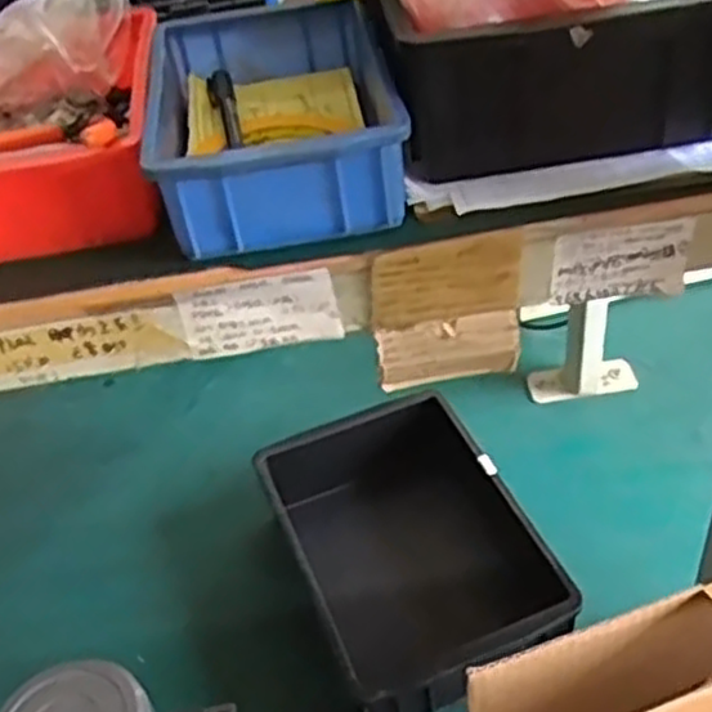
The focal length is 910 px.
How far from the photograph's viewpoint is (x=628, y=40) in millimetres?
444

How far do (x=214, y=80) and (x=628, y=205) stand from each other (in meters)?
0.268

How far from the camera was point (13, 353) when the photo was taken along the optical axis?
19.64 inches

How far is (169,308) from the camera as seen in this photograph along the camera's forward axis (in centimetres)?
49.1

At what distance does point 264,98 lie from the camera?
583 mm

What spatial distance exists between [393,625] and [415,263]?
1.452ft

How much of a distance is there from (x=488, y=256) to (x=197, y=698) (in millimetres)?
492

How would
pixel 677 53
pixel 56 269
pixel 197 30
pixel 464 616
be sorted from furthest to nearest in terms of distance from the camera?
pixel 464 616
pixel 197 30
pixel 56 269
pixel 677 53

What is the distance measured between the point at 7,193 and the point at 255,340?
0.148 metres

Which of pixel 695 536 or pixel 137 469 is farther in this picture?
pixel 137 469

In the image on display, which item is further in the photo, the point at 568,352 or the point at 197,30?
the point at 568,352

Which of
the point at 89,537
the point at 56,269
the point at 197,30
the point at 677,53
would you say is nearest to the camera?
the point at 677,53

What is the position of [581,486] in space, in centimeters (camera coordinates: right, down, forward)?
(22.9, 13.2, 91.0)

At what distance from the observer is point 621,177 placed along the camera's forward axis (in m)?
0.488

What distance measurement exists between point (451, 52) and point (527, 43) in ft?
0.137

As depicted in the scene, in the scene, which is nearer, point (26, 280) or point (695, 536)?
point (26, 280)

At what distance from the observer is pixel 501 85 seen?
47.6 cm

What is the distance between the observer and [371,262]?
1.577ft

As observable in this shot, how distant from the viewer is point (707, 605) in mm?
417

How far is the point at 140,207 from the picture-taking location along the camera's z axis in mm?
491

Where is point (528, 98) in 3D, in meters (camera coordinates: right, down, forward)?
(0.091, -0.135, 0.478)

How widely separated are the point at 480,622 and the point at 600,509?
0.183m

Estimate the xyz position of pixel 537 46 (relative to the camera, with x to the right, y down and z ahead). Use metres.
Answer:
(0.089, -0.151, 0.445)
